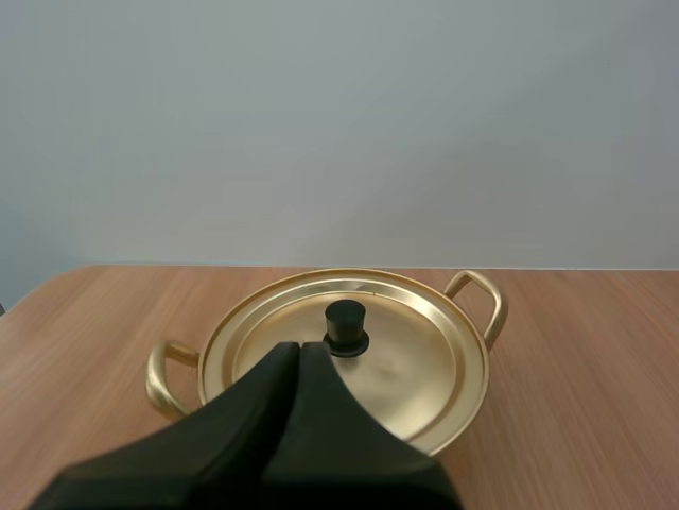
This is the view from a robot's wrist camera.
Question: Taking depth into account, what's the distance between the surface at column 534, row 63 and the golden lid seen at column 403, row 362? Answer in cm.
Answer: 27.7cm

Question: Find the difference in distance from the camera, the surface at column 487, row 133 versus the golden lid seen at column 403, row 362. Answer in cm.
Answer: 15.1cm

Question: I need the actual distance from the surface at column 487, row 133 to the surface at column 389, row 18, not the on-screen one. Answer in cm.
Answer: 13.1cm

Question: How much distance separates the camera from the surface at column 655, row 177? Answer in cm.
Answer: 38.9cm

